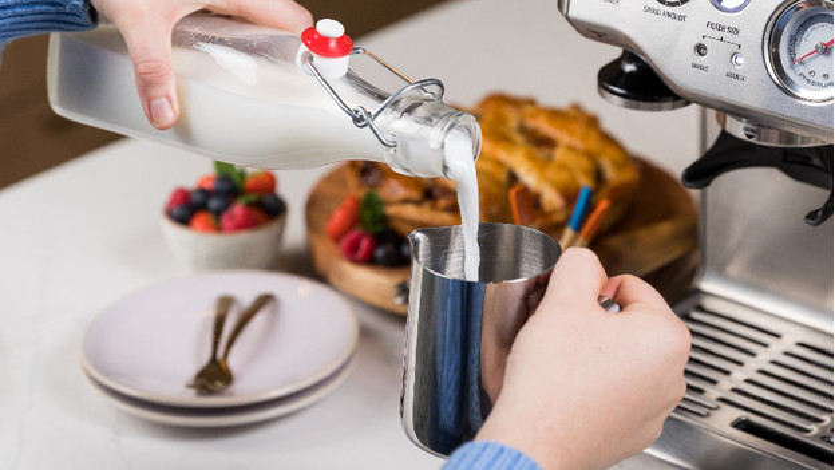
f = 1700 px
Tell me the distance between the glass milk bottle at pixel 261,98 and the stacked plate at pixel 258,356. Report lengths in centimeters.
about 26.7 centimetres

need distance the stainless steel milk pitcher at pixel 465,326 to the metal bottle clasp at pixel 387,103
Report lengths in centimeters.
about 12.3 centimetres

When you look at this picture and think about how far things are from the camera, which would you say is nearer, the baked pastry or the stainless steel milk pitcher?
the stainless steel milk pitcher

